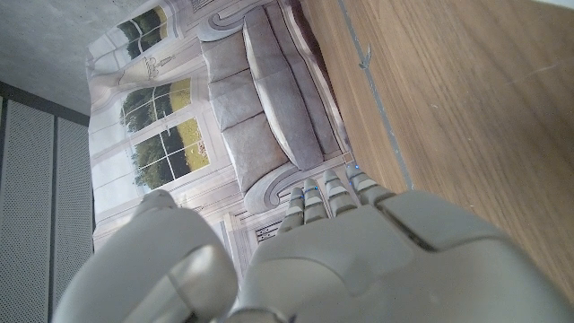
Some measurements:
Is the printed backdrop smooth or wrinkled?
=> Wrinkled
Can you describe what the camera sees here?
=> A pale grey robotic hand with jointed fingers reaches in from the bottom of the view. Beyond it is a wrinkled printed backdrop showing a sofa and windows, next to a wood-grain surface with a thin blue-grey line along it. A grey wall and a perforated grey panel are on the left.
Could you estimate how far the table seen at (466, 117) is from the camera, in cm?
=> Approximately 14.1 cm
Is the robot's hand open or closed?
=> Open
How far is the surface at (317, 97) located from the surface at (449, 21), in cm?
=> Approximately 47.9 cm
